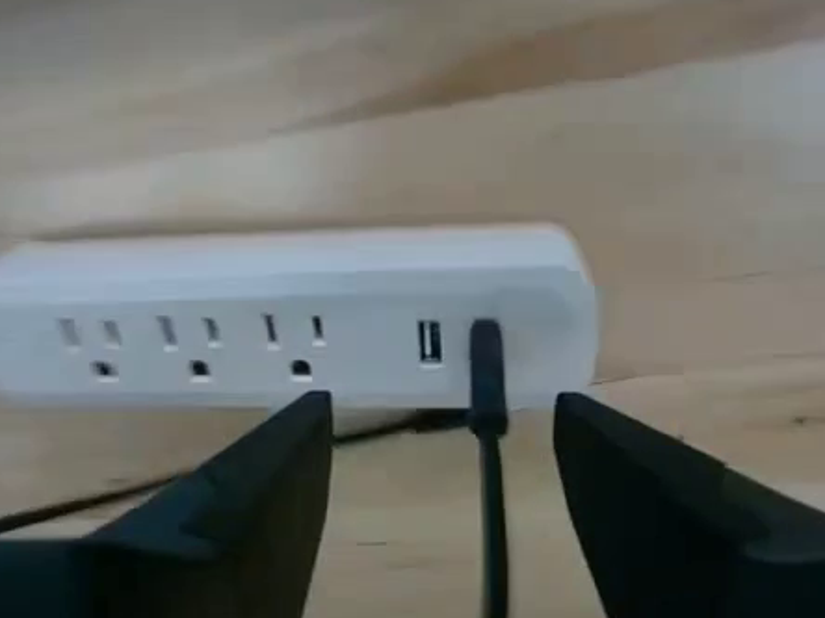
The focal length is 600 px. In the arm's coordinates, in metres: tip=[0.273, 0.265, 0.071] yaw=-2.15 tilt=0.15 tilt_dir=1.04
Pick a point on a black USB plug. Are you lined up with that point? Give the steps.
Black USB plug: pixel (484, 368)
Going straight down, the gripper lands at: (459, 318)
Error right in the picture ≈ 0.007 m
Error up in the picture ≈ -0.007 m
Picture right, in the arm's axes = (cos(yaw), sin(yaw)) = (cos(-2.15), sin(-2.15)) = (-0.547, -0.837)
Picture up, in the arm's axes = (-sin(yaw), cos(yaw)) = (0.837, -0.547)
Move = error right × picture right + error up × picture up = 0.007 × (-0.547, -0.837) + (-0.007) × (0.837, -0.547) = (-0.010, -0.002) m
New position = tip + move = (0.273, 0.265) + (-0.010, -0.002) = (0.263, 0.263) m
Distance to move = √((-0.010)² + (-0.002)²) = 0.010 m
Lined up (within 0.02 m)? 0.010 < 0.02, so yes
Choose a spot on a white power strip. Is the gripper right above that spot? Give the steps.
White power strip: pixel (275, 318)
Going straight down, the gripper lands at: (459, 318)
Error right in the picture ≈ -0.050 m
Error up in the picture ≈ -0.003 m
Picture right, in the arm's axes = (cos(yaw), sin(yaw)) = (cos(-2.15), sin(-2.15)) = (-0.547, -0.837)
Picture up, in the arm's axes = (-sin(yaw), cos(yaw)) = (0.837, -0.547)
Move = error right × picture right + error up × picture up = -0.050 × (-0.547, -0.837) + (-0.003) × (0.837, -0.547) = (0.025, 0.043) m
New position = tip + move = (0.273, 0.265) + (0.025, 0.043) = (0.298, 0.308) m
Distance to move = √(0.025² + 0.043²) = 0.050 m
Lined up (within 0.02 m)? 0.050 ≥ 0.02, so no
